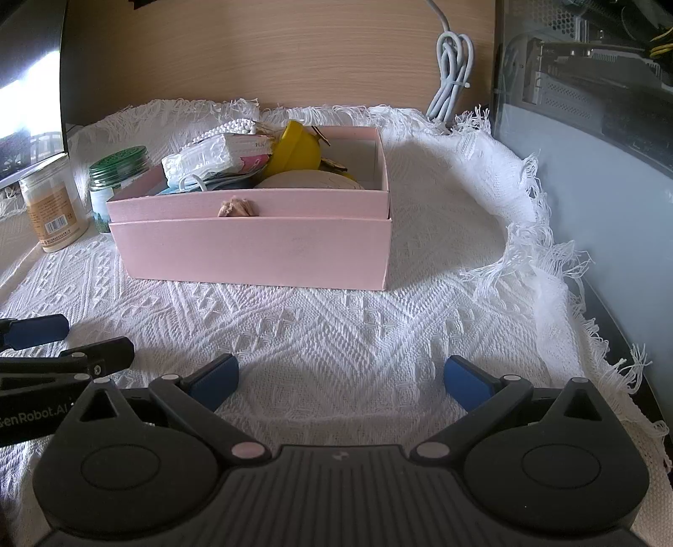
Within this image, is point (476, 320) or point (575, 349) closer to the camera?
point (575, 349)

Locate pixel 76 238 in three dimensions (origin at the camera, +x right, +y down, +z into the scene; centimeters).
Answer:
(-31.2, -5.6, 27.4)

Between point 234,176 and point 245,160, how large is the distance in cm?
1.4

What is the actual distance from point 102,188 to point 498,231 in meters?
0.380

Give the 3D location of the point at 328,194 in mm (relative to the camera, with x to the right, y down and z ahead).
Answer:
(-6, -51, 172)

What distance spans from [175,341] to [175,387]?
117 millimetres

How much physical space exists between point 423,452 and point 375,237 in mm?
144

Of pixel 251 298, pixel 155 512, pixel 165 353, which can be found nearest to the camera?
pixel 155 512

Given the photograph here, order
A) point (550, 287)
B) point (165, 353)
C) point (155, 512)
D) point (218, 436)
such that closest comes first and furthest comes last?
point (155, 512)
point (218, 436)
point (550, 287)
point (165, 353)

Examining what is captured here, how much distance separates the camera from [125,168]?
233 millimetres

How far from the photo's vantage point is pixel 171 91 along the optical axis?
34.1cm

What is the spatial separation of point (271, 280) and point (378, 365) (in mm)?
94

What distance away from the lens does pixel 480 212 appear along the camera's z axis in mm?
280

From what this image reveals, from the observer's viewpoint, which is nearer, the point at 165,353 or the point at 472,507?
the point at 472,507

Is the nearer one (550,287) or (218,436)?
(218,436)

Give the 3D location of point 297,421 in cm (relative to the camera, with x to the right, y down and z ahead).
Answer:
(-2.1, 6.6, 14.4)

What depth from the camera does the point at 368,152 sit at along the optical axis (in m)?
0.306

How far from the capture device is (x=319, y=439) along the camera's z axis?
137 millimetres

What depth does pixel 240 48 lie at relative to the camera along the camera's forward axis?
1.020 ft

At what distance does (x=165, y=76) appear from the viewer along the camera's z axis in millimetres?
326

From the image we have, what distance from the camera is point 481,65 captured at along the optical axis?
11.36 inches

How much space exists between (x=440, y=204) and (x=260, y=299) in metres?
0.206

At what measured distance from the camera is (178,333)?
186 millimetres
